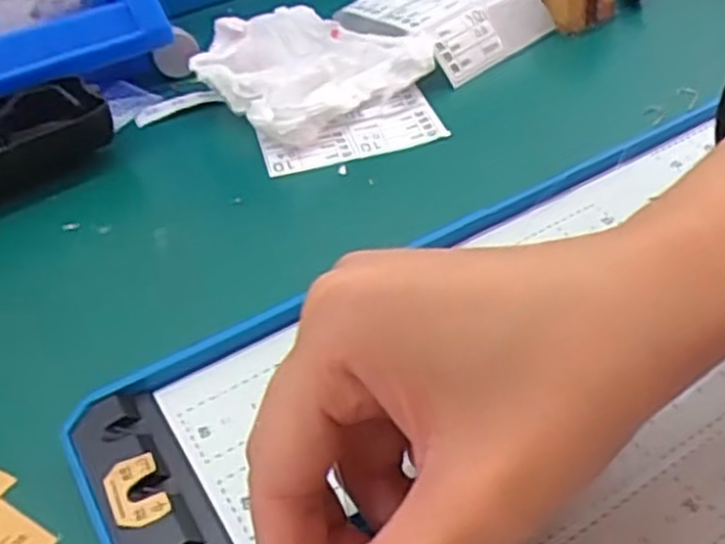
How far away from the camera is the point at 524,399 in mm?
156

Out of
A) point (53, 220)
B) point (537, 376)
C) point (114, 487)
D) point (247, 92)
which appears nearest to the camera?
point (537, 376)

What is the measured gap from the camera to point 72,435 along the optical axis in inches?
9.43

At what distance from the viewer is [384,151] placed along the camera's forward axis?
37.0cm

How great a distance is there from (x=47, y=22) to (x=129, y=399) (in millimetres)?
250

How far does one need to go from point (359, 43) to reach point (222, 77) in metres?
0.08

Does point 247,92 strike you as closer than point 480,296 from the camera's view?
No

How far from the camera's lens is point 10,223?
351 mm

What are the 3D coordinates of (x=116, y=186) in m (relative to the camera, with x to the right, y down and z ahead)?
(-0.112, -0.039, 0.372)

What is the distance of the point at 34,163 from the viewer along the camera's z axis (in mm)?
364

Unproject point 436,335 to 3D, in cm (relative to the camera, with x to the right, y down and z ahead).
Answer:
(1.6, 1.3, 16.2)

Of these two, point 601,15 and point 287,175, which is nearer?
point 287,175

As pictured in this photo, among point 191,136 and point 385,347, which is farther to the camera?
point 191,136

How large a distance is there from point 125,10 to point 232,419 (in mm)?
271

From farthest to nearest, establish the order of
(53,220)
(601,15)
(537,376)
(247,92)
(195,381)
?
(601,15), (247,92), (53,220), (195,381), (537,376)

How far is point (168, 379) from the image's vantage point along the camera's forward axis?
259 millimetres

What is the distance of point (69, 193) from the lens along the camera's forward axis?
36.6cm

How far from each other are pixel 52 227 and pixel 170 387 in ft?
0.42

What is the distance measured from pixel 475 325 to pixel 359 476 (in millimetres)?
58

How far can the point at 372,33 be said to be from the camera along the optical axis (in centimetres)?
42.1

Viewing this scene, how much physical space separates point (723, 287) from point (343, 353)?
0.269 feet

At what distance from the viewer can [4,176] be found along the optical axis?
0.36 metres

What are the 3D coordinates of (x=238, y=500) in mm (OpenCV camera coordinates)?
(-34, 64, 220)
